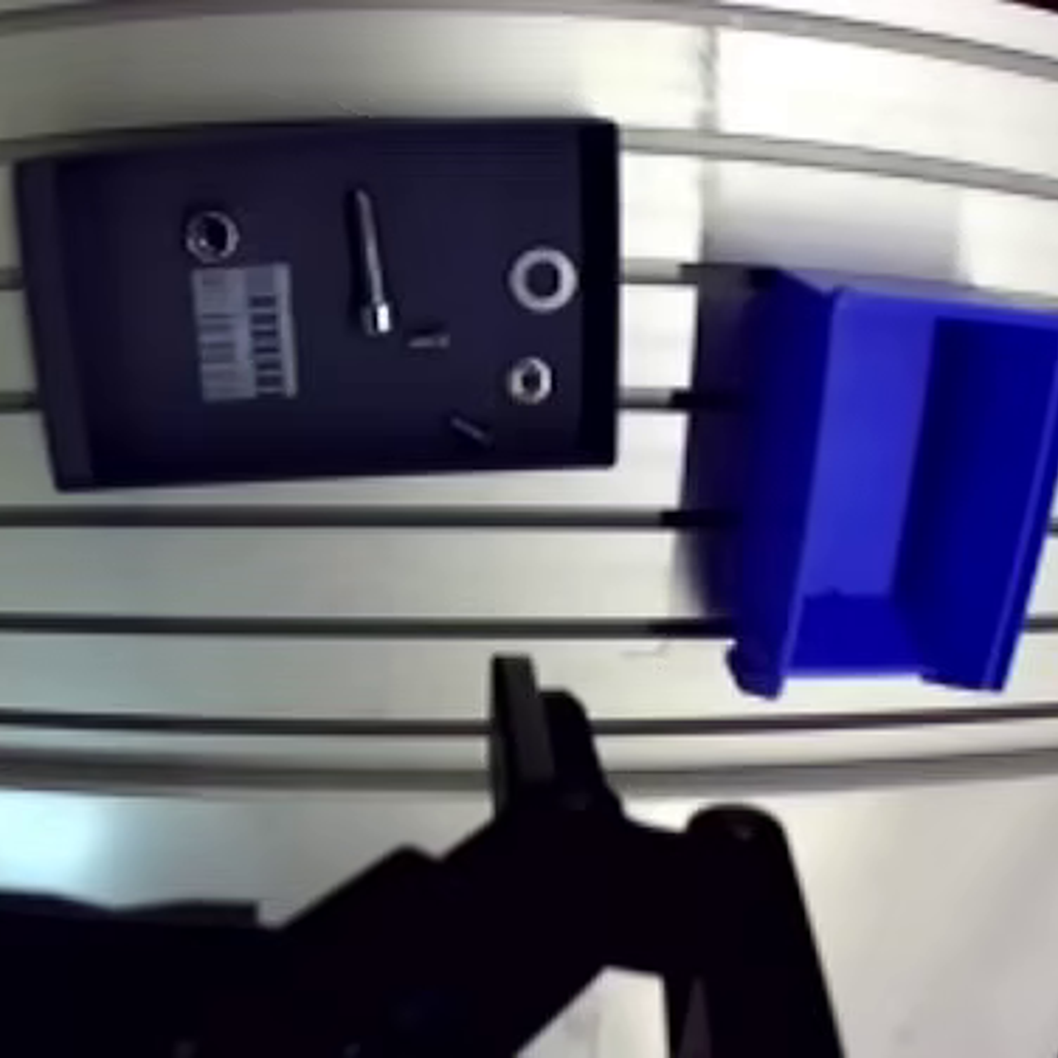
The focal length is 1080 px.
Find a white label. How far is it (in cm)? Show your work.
Position in the image: (240, 296)
Edge pixels: (239, 268), (251, 397)
Apparent span = √((251 - 239)² + (397 - 268)²) = 130 px
Real span ≈ 4.9 cm
Depth = focal length · real span / apparent span = 1080 · 4.9 / 130 = 40.7 cm
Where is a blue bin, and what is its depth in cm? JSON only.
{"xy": [910, 392], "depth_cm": 40.3}
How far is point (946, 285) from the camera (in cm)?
37.7
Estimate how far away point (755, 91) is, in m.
0.356
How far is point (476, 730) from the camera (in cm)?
47.7
